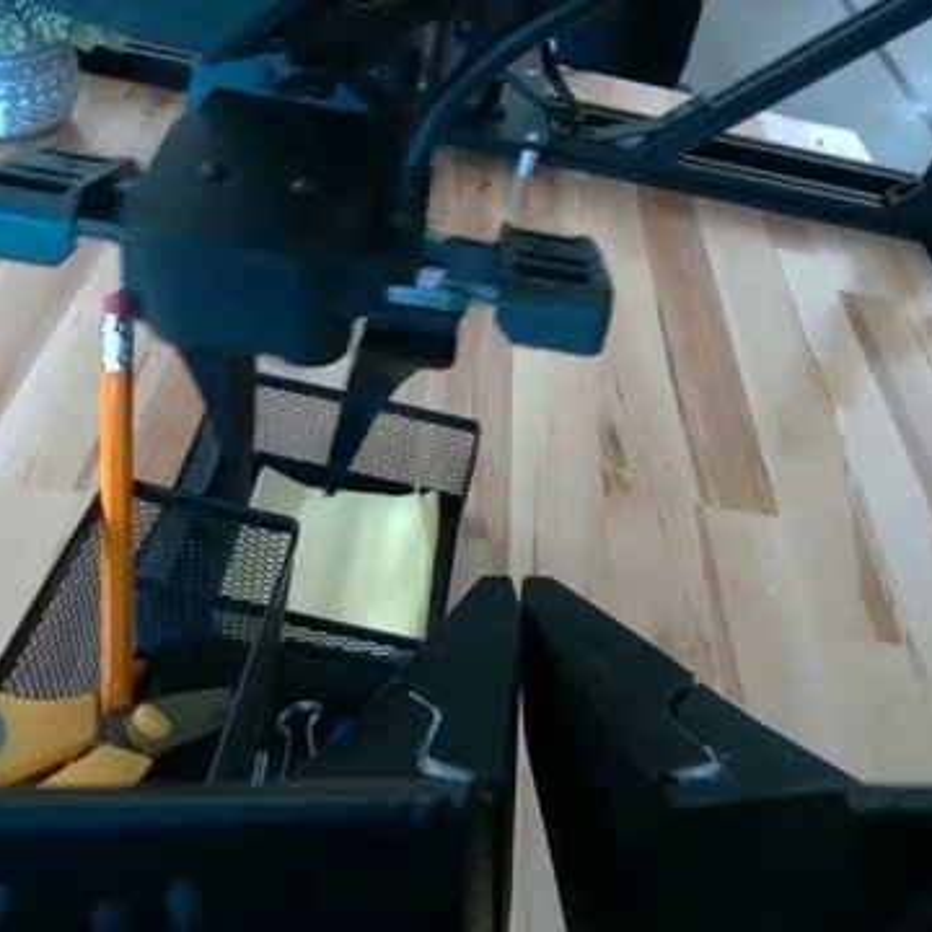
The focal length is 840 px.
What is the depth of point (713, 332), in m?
0.502
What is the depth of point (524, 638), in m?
0.087
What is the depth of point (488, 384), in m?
0.435
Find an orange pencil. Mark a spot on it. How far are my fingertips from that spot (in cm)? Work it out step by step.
Where the fingertips would meet: at (533, 619), depth ≈ 11.0 cm
Orange pencil: at (107, 702), depth ≈ 20.6 cm
Forward = object depth - fingertip depth = 20.6 - 11.0 = 9.6 cm
Right of the fingertips ≈ -9.6 cm
Down from the fingertips ≈ 3.8 cm
Total distance = √(forward² + right² + down²) = √(9.6² + (-9.6)² + 3.8²) = 14.1 cm
